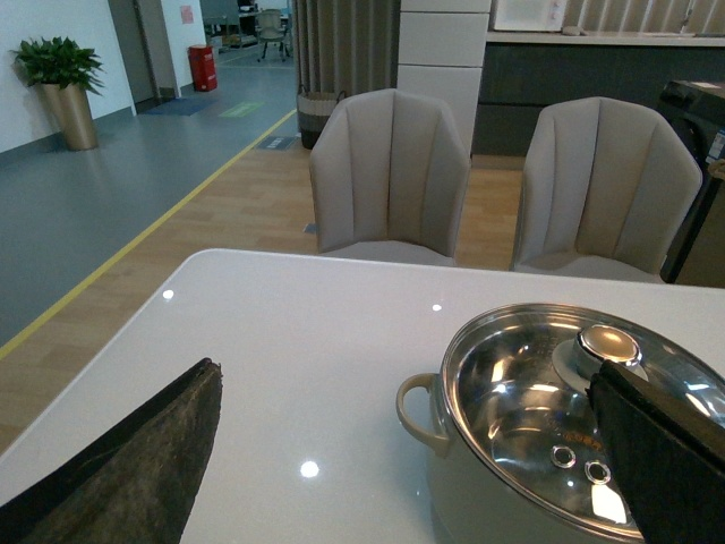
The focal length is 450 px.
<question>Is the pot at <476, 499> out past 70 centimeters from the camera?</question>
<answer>no</answer>
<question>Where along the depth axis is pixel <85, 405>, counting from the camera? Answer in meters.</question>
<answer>around 0.548 meters</answer>
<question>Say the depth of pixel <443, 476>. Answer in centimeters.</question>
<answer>around 37.2 centimeters</answer>
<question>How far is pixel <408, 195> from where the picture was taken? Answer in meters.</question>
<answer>around 1.474 meters</answer>
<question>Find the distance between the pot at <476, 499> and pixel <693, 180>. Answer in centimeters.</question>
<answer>around 134.2 centimeters</answer>
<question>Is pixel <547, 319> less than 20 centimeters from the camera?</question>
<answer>no</answer>
